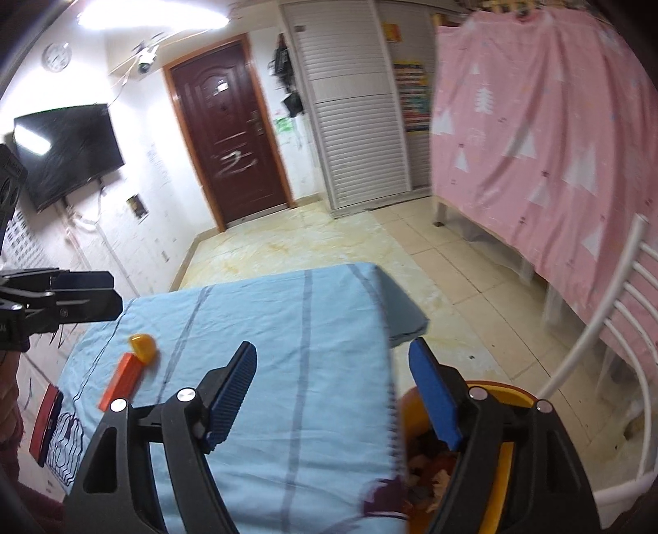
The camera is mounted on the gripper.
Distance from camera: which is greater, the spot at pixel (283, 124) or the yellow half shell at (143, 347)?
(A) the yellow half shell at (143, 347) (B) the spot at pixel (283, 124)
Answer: B
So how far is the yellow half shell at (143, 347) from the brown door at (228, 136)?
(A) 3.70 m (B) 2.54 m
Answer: B
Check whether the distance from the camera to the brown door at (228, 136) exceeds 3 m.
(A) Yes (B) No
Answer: B
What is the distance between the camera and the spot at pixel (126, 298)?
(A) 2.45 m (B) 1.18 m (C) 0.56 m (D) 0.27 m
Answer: B
